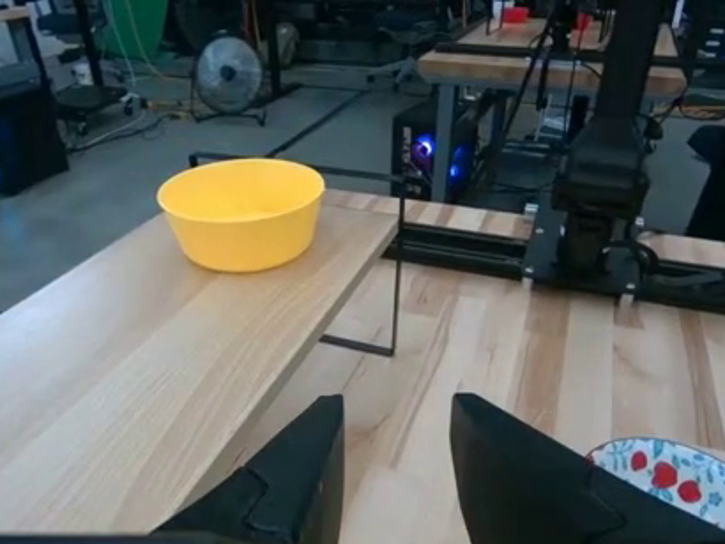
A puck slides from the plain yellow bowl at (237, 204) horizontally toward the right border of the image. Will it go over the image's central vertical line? yes
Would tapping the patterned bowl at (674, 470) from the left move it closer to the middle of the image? no
